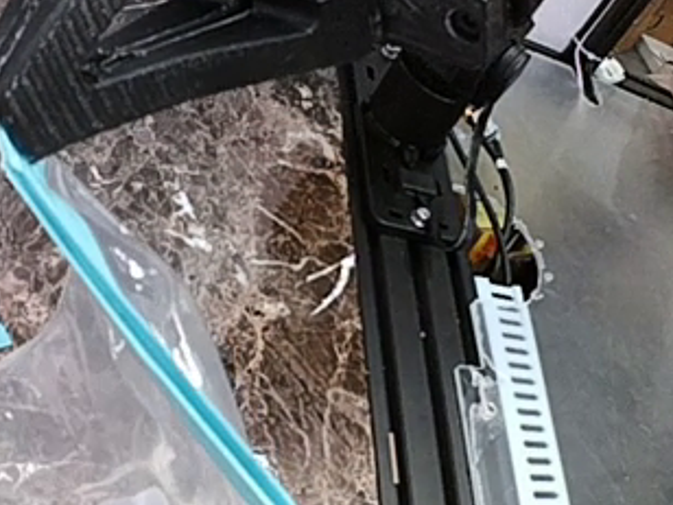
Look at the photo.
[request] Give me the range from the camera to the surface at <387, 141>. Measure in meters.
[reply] 0.527 m
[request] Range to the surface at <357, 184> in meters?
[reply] 0.508 m
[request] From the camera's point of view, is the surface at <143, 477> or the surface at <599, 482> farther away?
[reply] the surface at <599, 482>
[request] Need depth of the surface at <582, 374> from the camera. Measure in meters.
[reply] 0.484 m
